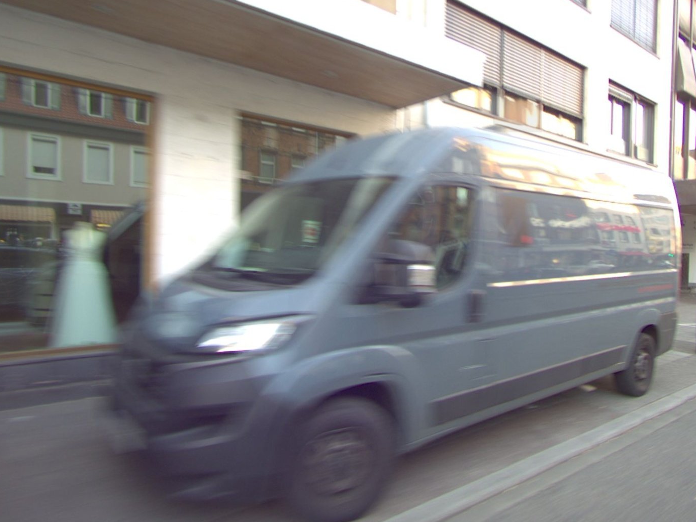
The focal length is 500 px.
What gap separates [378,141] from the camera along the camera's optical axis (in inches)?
150

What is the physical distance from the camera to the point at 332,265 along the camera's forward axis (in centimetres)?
282

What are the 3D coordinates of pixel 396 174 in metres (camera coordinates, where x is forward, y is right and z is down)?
(3.19, 0.31, -0.53)

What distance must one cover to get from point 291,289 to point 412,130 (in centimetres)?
159

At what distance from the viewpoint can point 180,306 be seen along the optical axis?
3.03 metres

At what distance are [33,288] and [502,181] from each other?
25100mm

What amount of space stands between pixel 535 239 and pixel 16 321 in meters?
9.11

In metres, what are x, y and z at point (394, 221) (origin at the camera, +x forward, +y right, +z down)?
(3.02, 0.28, -0.23)

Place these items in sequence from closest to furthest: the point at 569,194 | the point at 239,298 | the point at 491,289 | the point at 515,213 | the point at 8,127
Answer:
the point at 239,298, the point at 491,289, the point at 515,213, the point at 569,194, the point at 8,127

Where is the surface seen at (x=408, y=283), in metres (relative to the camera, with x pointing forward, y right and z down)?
(2.78, 0.34, 0.12)

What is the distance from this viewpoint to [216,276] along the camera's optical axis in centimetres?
351

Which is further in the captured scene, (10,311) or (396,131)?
(10,311)

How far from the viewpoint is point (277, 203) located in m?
3.97

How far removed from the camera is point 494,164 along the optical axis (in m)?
3.55

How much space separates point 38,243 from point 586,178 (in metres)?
29.5

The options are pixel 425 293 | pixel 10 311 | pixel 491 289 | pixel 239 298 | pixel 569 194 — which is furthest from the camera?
pixel 10 311

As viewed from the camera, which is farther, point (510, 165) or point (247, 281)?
point (510, 165)

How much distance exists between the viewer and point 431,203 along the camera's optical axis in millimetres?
3206

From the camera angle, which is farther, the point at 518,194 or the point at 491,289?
the point at 518,194

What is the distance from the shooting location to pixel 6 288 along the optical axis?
1259 cm

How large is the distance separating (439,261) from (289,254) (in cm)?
112

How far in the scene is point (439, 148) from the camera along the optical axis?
3.28m

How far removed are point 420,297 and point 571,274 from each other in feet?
5.96
